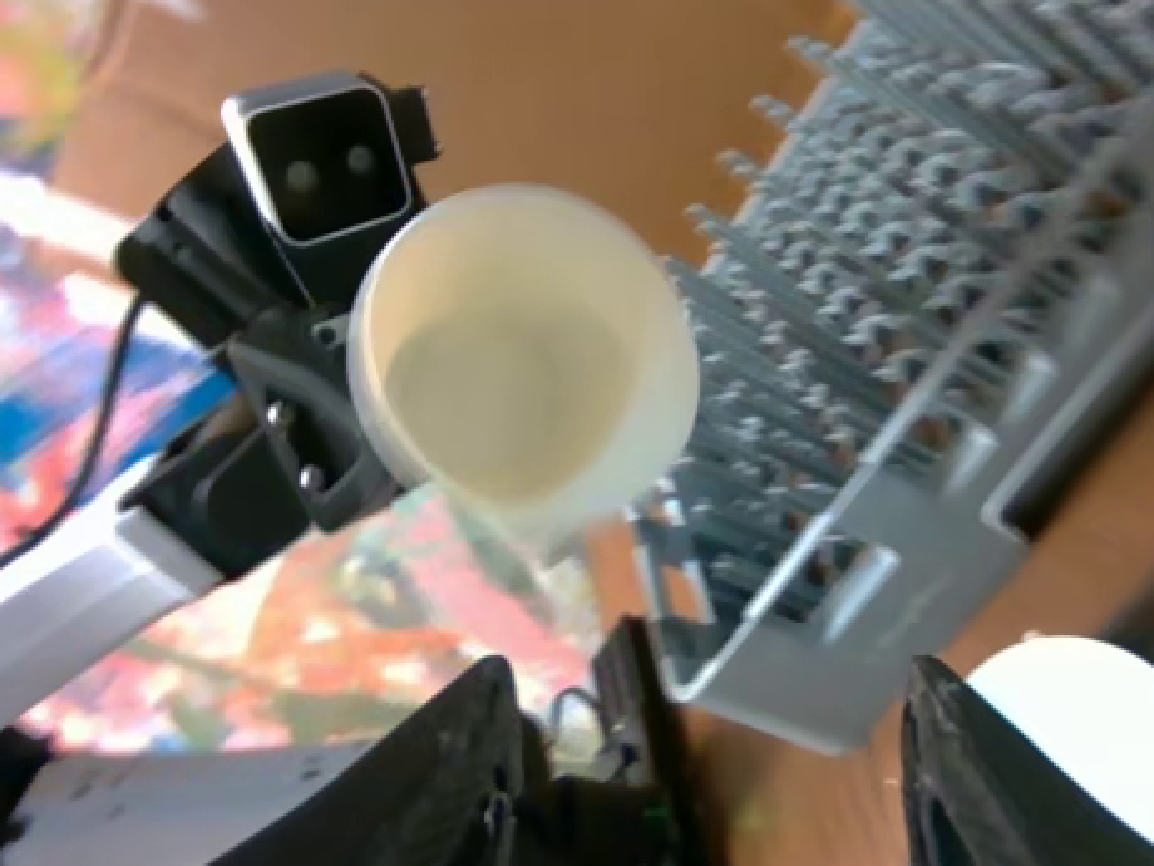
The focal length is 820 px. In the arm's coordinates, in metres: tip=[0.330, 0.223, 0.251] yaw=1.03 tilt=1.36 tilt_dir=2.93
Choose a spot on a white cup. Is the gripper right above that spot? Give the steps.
White cup: pixel (520, 365)
Spot straight below the gripper: right of the picture
Gap right in the picture ≈ -0.050 m
Gap up in the picture ≈ 0.098 m
Picture right, in the arm's axes = (cos(yaw), sin(yaw)) = (cos(1.03), sin(1.03)) = (0.515, 0.857)
Picture up, in the arm's axes = (-sin(yaw), cos(yaw)) = (-0.857, 0.515)
Move = gap right × picture right + gap up × picture up = -0.050 × (0.515, 0.857) + 0.098 × (-0.857, 0.515) = (-0.110, 0.008) m
New position = tip + move = (0.330, 0.223) + (-0.110, 0.008) = (0.220, 0.231) m
Length of the move = √((-0.110)² + 0.008²) = 0.110 m
Lined up (within 0.02 m)? 0.110 ≥ 0.02, so no
